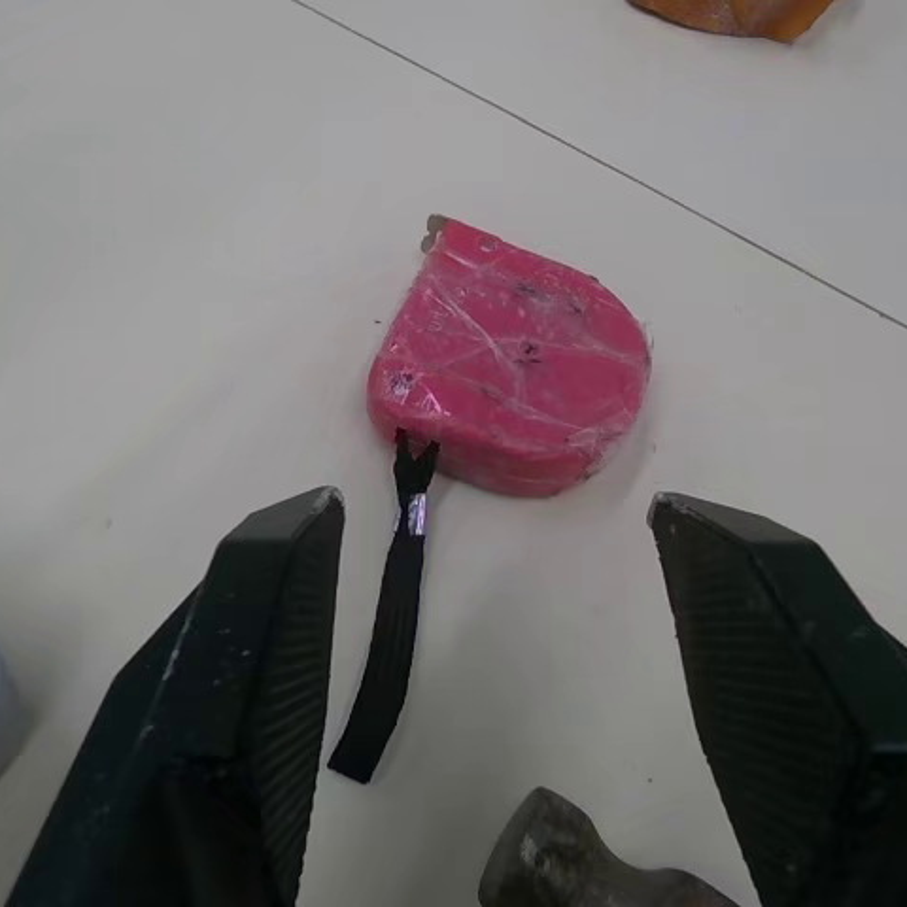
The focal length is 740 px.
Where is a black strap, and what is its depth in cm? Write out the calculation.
Position in the image: (390, 656)
Edges: (357, 779), (425, 448)
Apparent size = sqrt((425 - 357)**2 + (779 - 448)**2) = 338 px
Actual size ~ 6.6 cm
Depth = focal length * actual size / apparent size = 740 * 6.6 / 338 = 14.4 cm
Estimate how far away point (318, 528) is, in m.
0.091
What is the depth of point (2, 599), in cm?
13.1
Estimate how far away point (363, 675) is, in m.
0.135
